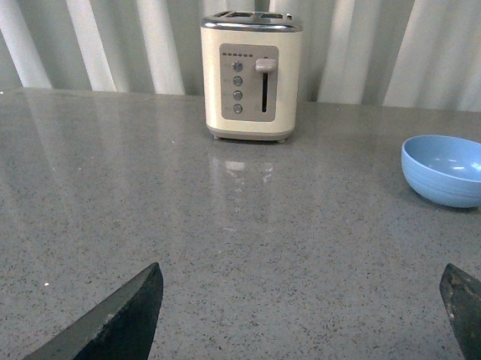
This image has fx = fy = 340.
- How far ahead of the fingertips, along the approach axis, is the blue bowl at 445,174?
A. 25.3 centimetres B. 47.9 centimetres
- A.
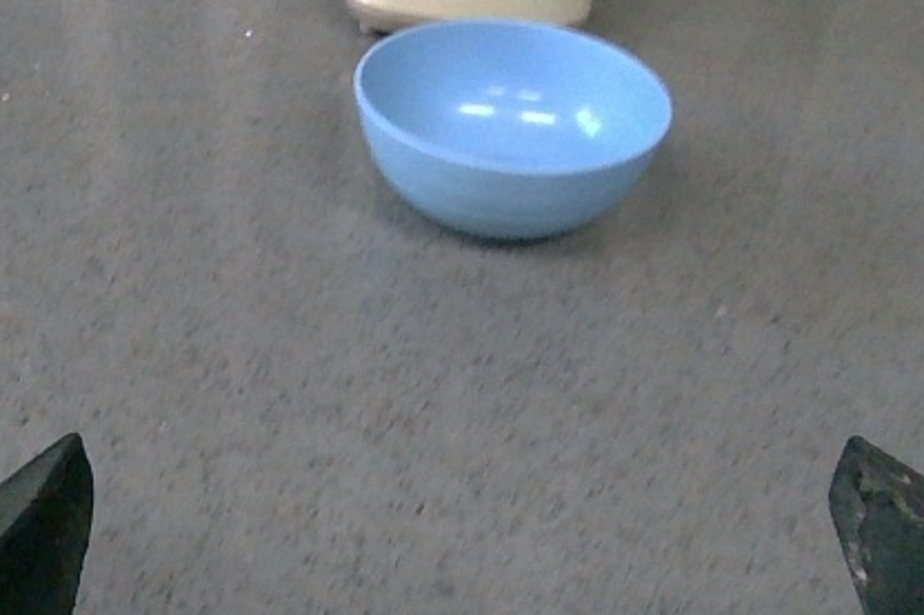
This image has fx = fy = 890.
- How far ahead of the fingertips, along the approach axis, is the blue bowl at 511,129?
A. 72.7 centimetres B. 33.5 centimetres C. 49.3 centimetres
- B.
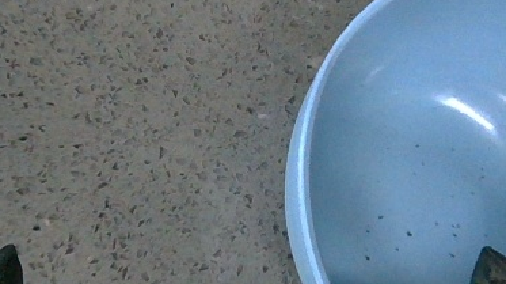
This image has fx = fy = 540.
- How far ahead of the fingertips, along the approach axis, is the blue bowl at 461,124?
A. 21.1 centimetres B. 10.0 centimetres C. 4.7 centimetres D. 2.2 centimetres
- B.
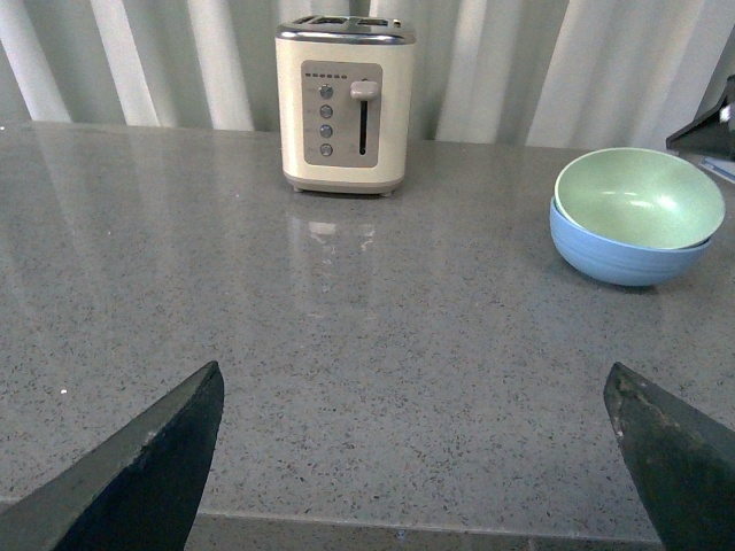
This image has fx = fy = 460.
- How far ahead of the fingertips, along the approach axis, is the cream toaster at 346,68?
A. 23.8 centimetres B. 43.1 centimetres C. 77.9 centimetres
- B.
